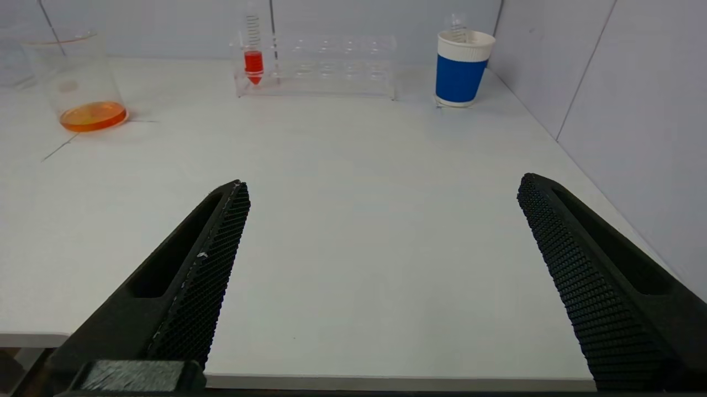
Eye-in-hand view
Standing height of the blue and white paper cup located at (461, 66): 9 centimeters
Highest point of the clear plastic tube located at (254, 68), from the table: 10 centimeters
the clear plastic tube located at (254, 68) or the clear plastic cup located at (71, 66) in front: the clear plastic cup
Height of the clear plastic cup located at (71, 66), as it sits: 11 centimeters
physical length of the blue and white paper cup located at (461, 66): 11 centimeters
